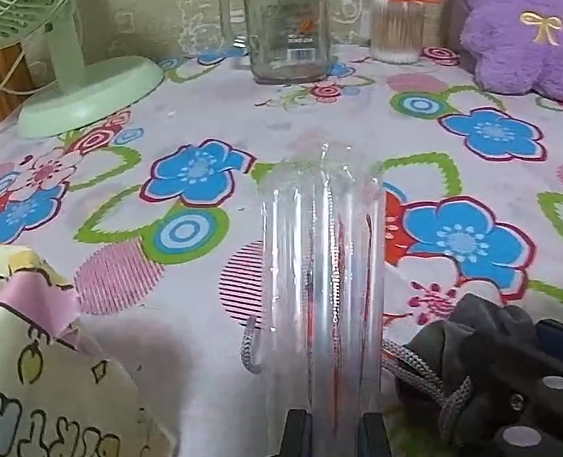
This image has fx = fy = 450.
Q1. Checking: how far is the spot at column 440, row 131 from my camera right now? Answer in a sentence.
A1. The range from the camera to the spot at column 440, row 131 is 31 centimeters.

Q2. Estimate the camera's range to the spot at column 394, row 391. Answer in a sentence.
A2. The distance from the camera to the spot at column 394, row 391 is 15 centimeters.

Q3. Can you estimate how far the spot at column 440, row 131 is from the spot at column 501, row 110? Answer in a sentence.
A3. The 3D distance between the spot at column 501, row 110 and the spot at column 440, row 131 comes to 8 centimeters.

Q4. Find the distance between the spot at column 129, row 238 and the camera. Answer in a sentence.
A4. From the lens, the spot at column 129, row 238 is about 25 centimeters away.

